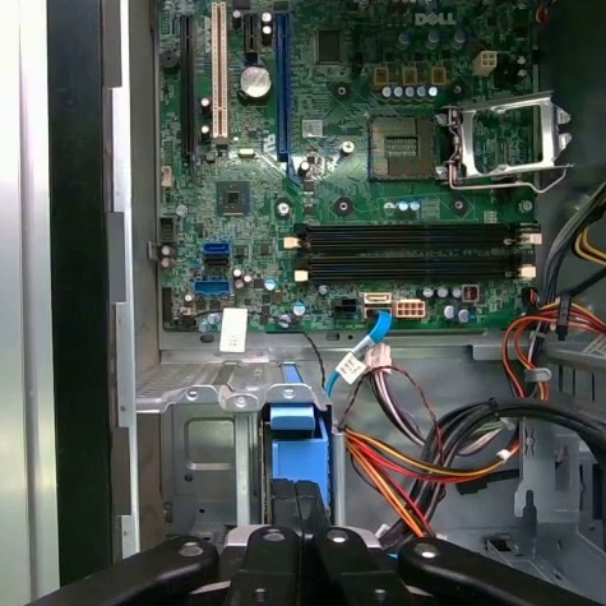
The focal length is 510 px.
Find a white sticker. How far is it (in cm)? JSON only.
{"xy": [235, 318], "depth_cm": 27.1}
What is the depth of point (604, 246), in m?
0.333
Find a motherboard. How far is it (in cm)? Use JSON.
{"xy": [309, 211], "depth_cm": 32.3}
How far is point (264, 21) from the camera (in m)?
0.316
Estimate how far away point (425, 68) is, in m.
0.323
